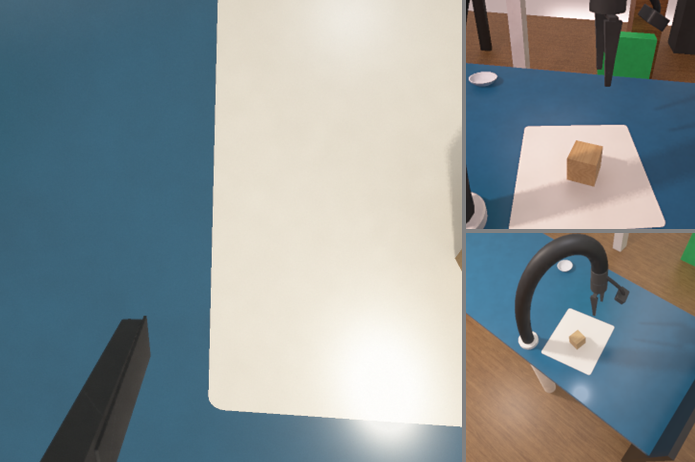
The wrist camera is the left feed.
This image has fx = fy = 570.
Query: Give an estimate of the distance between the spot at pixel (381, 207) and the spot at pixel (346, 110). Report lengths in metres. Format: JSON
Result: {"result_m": 0.051}
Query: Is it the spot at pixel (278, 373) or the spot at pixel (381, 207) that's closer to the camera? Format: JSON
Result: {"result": "spot at pixel (381, 207)"}
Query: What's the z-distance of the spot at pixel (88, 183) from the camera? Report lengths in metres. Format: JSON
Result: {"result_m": 0.280}
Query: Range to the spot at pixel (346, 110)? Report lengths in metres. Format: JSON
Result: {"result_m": 0.252}
